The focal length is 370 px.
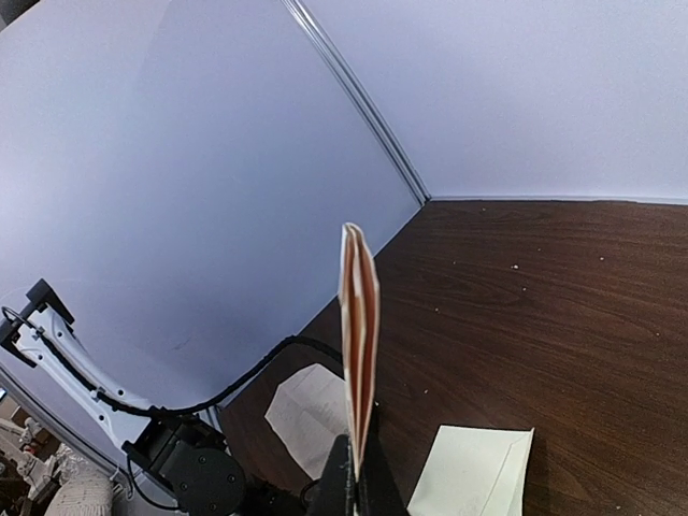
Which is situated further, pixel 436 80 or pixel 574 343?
pixel 436 80

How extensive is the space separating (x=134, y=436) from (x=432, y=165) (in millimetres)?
793

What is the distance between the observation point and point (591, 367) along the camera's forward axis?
1.068 ft

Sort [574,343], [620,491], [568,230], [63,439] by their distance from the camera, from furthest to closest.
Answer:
[63,439], [568,230], [574,343], [620,491]

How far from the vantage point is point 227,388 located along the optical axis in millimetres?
733

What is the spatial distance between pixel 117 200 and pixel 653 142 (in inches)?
36.11

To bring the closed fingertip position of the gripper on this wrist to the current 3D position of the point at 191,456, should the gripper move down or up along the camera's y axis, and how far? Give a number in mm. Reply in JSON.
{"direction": "down", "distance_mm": 99}

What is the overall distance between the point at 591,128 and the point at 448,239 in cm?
34.7

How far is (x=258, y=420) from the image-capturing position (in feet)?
1.936

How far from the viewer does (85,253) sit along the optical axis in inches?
22.56

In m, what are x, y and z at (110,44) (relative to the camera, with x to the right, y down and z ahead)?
(-0.481, -0.425, 0.538)

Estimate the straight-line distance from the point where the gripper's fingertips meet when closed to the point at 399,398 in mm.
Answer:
401

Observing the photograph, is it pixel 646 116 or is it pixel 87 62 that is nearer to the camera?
pixel 646 116

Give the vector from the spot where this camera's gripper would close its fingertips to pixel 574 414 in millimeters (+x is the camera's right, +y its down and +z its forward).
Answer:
(228, 107, 207)

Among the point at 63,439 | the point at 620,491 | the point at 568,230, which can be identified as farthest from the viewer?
the point at 63,439

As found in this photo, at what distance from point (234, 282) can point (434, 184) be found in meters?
0.529

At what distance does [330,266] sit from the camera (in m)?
0.848

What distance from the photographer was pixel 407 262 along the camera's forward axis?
724 mm

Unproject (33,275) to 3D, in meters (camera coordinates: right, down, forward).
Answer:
(-0.606, 0.038, 0.518)

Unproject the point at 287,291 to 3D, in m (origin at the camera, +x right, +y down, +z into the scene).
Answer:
(-0.136, 0.080, 0.797)

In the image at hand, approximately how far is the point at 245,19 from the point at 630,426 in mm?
950

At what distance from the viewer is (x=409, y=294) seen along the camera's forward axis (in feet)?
2.101

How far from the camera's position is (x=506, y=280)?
0.518 metres

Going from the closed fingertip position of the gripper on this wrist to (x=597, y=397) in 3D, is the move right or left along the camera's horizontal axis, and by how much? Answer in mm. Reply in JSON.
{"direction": "right", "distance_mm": 253}

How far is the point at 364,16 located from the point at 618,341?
2.362 feet

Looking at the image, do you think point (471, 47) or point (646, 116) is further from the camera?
point (471, 47)

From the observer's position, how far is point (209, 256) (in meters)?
0.703
